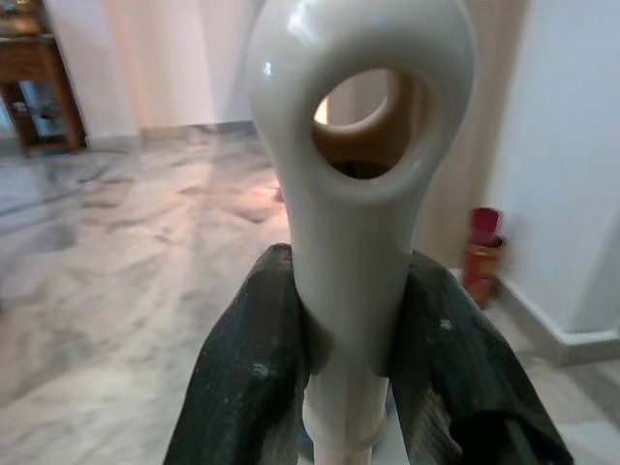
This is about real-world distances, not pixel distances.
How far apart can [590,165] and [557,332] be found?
1.330 ft

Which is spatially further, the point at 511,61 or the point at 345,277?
the point at 511,61

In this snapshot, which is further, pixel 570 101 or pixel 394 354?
pixel 570 101

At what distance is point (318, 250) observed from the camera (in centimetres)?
6.4

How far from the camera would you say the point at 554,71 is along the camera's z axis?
2.964 feet

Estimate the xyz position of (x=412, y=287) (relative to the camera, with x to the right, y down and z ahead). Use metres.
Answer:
(0.019, 0.010, 0.074)

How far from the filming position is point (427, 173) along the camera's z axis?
2.81 inches

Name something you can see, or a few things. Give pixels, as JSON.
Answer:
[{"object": "broom handle", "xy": [357, 185]}]

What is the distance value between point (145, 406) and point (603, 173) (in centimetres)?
114.3

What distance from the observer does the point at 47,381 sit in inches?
39.46

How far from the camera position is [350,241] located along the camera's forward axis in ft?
0.197

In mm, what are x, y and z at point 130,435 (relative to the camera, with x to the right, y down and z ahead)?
(-402, 449, 872)

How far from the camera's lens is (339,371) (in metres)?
0.079

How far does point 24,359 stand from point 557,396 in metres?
1.356

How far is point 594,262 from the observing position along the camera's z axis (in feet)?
2.805

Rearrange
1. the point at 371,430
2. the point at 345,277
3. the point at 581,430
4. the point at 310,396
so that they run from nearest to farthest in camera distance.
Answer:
1. the point at 345,277
2. the point at 310,396
3. the point at 371,430
4. the point at 581,430

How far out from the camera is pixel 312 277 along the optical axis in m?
0.067

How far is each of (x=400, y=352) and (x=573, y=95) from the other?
3.370ft
